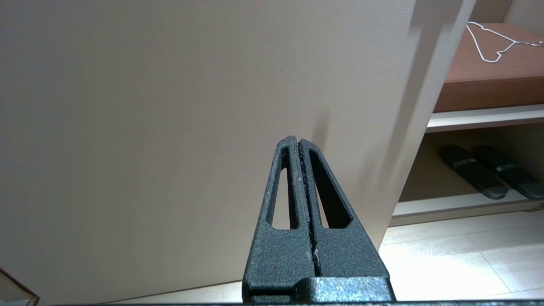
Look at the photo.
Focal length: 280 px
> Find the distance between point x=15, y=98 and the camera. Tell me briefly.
The estimated depth of point x=15, y=98 from the camera is 15.8 in.
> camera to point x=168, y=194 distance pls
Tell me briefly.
Along the camera's viewing axis, point x=168, y=194 is 22.2 in out.
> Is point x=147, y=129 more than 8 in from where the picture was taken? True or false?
true
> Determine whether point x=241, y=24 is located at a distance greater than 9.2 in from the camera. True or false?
true
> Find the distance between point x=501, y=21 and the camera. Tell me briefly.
In this image, the depth of point x=501, y=21 is roughly 41.2 in.
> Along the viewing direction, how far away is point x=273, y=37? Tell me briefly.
From the lens, point x=273, y=37 is about 15.8 in away.
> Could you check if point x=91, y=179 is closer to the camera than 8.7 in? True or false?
false
